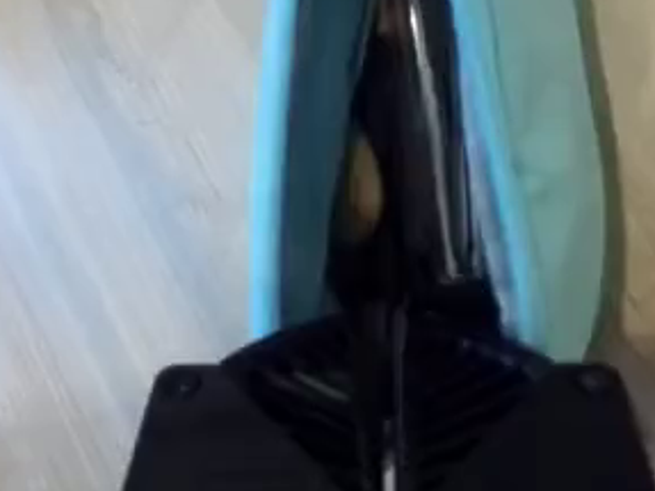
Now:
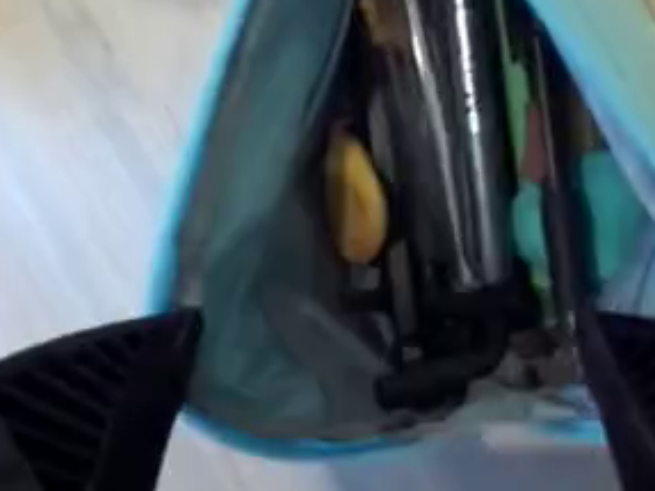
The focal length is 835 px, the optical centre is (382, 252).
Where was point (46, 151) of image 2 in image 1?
[21, 117]
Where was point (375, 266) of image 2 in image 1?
[362, 252]
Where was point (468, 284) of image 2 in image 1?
[453, 275]
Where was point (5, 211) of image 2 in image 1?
out of view
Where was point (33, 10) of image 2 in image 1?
out of view
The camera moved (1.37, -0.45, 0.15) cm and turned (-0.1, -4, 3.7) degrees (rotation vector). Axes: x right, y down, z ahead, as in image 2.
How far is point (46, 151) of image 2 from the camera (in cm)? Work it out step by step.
Same point in image 1: (21, 117)
Lens distortion: small
With the camera's turn undone = (21, 117) rotated by (0.1, 4, -3.7) degrees = (80, 140)
Parallax in x = 80 - 46 = 34 px
Pixels from centre = 80 - 382 = -302 px
Depth = (focal length * move right - pixels from centre * move ahead) / parallax = (835 * 1.37 - (-302) * 0.15) / 34 = (1143.95 - (-45.3)) / 34 = 1189.25 / 34 = 35.0 cm
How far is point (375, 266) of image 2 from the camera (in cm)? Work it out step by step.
Same point in image 1: (362, 252)
Lens distortion: small
With the camera's turn undone = (362, 252) rotated by (0.1, 4, -3.7) degrees = (420, 250)
Parallax in x = 420 - 375 = 45 px
Pixels from centre = 420 - 382 = 38 px
Depth = (focal length * move right - pixels from centre * move ahead) / parallax = (835 * 1.37 - 38 * 0.15) / 45 = (1143.95 - 5.7) / 45 = 1138.25 / 45 = 25.3 cm
